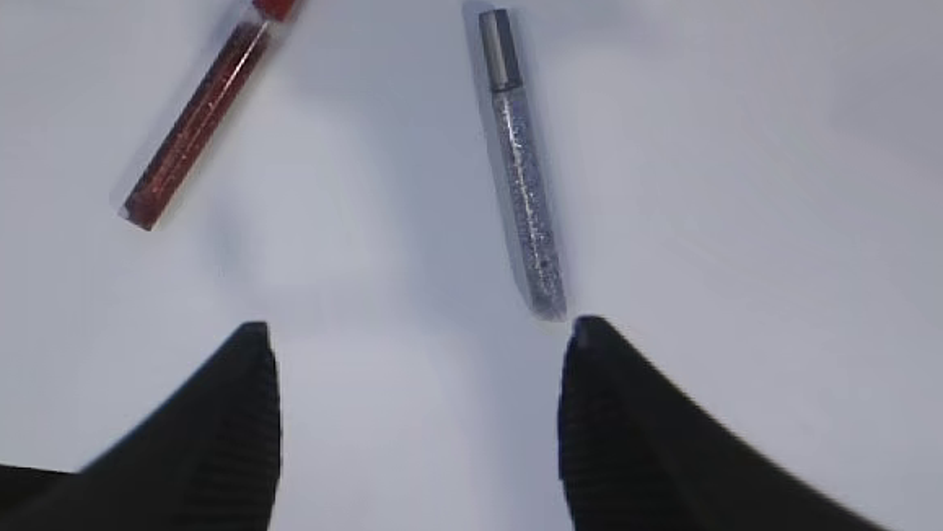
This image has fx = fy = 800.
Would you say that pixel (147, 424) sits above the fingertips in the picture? No.
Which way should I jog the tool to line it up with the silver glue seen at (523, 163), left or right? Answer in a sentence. Compared with the jaws, the silver glue seen at (523, 163) is off to the right.
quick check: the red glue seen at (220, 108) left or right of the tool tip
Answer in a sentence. The side of the gripper that the red glue seen at (220, 108) is on is the left.
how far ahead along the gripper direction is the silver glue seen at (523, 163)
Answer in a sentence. The axial distance from the jaws to the silver glue seen at (523, 163) is 195 mm.
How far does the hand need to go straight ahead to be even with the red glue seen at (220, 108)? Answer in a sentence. The approach-axis offset between the TCP and the red glue seen at (220, 108) is 200 mm.
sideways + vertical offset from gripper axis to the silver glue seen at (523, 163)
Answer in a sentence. The sideways and vertical offset from the gripper's axis to the silver glue seen at (523, 163) is 46 mm right and 57 mm down.
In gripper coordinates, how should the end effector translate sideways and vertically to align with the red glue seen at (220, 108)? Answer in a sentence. The in-plane displacement from the gripper axis to the red glue seen at (220, 108) amounts to 74 mm left and 34 mm down.
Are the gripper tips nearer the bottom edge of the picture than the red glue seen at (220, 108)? Yes.
